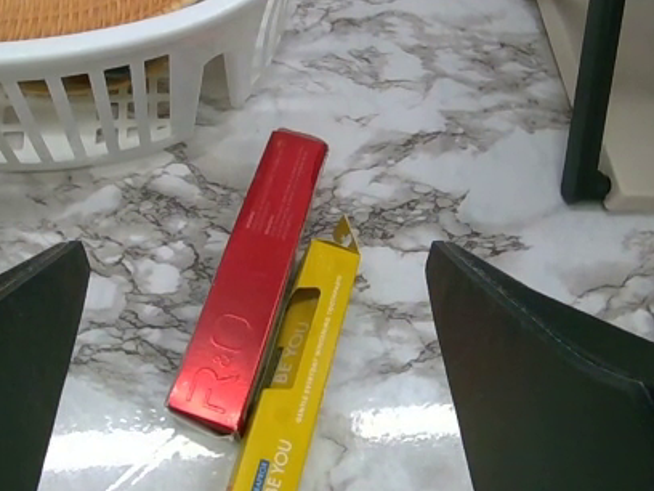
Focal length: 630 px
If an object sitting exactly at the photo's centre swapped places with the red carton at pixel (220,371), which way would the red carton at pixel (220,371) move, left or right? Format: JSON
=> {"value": "right"}
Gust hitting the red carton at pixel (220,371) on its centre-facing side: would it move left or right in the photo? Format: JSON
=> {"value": "left"}
